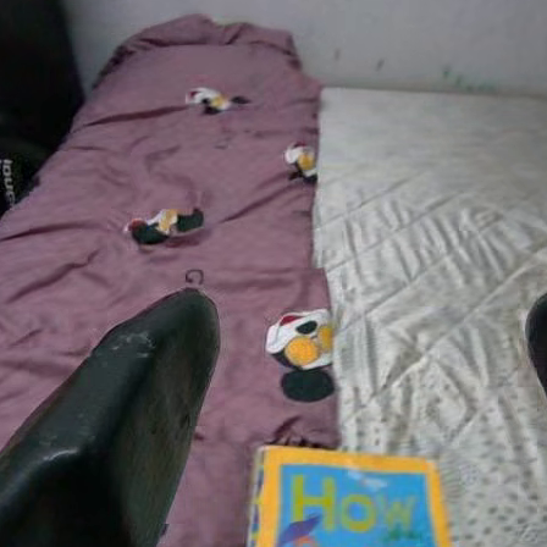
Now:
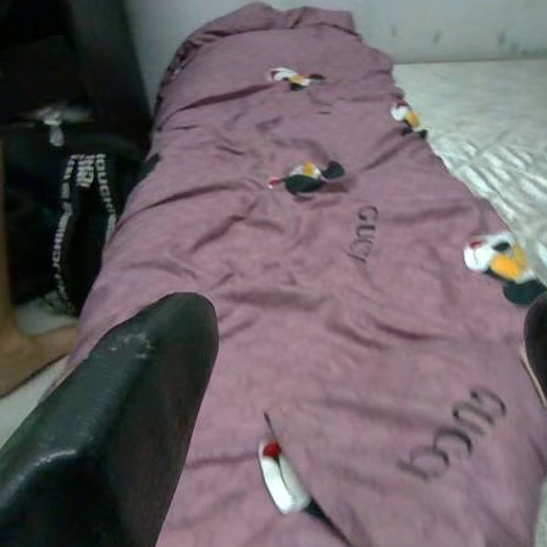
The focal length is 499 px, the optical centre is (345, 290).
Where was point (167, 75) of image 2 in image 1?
[99, 78]
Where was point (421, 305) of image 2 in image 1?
hidden
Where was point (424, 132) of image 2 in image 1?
[314, 177]
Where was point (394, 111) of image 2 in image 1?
[289, 152]
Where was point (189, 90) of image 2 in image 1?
[102, 105]
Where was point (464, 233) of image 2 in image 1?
[280, 308]
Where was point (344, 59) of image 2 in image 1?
[271, 83]
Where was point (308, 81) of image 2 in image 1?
[227, 104]
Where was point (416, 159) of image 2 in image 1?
[281, 213]
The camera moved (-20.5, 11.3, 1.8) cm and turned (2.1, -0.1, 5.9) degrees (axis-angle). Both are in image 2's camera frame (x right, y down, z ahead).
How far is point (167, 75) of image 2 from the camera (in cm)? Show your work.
Match in image 1: (99, 78)
Lens distortion: small
Corrected for the turn = (99, 78) rotated by (-2.1, 0.1, -5.9) degrees = (84, 125)
Disparity in x = 84 − 167 = -83 px
Pixels from centre = 84 − 345 = -261 px
Depth = (focal length × move right − pixels from centre × move ahead) ÷ disparity = (499 × (-20.5) − (-261) × 1.8) ÷ (-83) = (-10229.5 − (-469.8)) ÷ (-83) = -9759.7 ÷ (-83) = 117.6 cm
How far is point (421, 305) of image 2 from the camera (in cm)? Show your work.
Match in image 1: hidden, so can't triangulate
Depth by eye ≈ 46.5 cm
